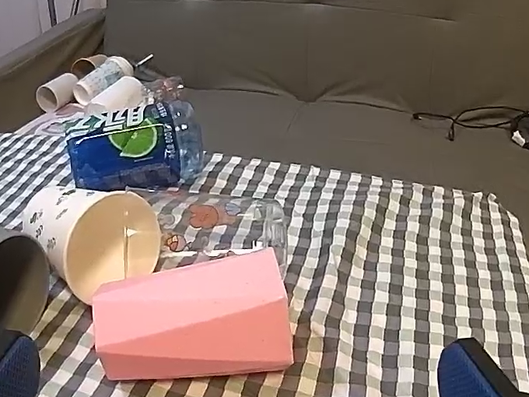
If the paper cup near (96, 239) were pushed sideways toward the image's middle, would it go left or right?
Right.

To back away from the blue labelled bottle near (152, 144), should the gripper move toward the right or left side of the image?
Right.

